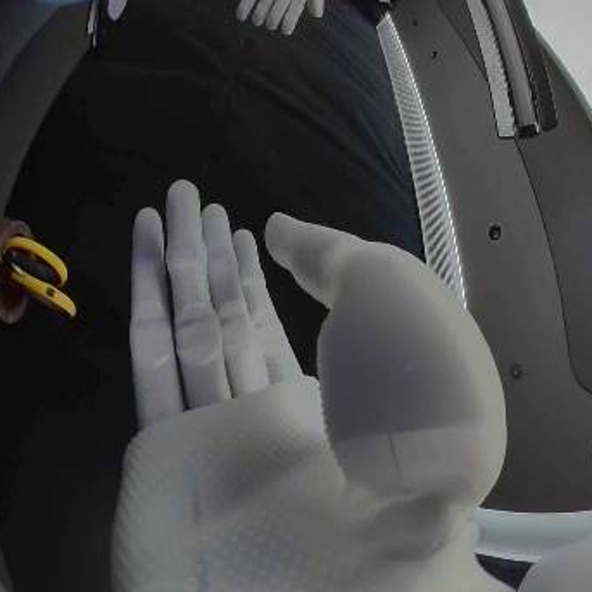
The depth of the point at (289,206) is 33.9 inches.
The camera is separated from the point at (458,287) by 44.6 inches.
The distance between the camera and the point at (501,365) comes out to 35.3 inches.
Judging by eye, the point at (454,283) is 45.2 inches from the camera.
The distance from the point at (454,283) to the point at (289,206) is 39.8 inches.
